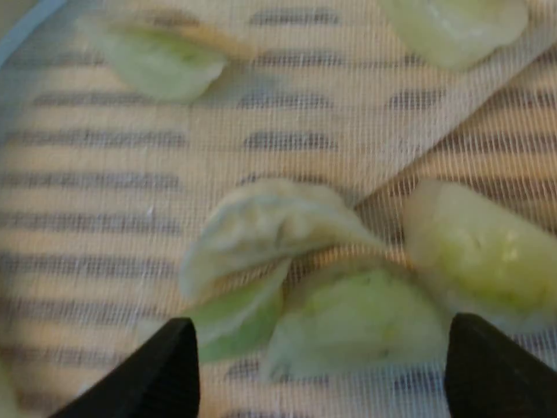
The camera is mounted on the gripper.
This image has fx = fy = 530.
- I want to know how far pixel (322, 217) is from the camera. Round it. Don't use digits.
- fourteen centimetres
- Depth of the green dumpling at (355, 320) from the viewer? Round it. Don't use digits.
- fourteen centimetres
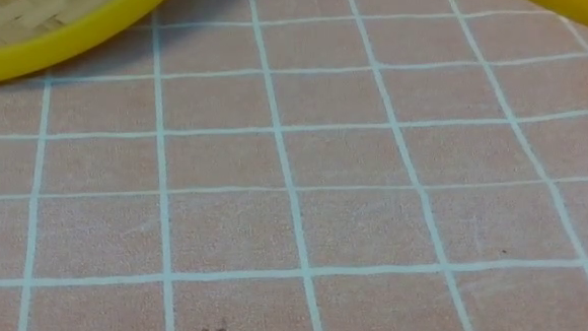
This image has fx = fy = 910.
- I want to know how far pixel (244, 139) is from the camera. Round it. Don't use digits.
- thirty-seven centimetres
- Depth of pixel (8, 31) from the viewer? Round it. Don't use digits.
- thirty-nine centimetres
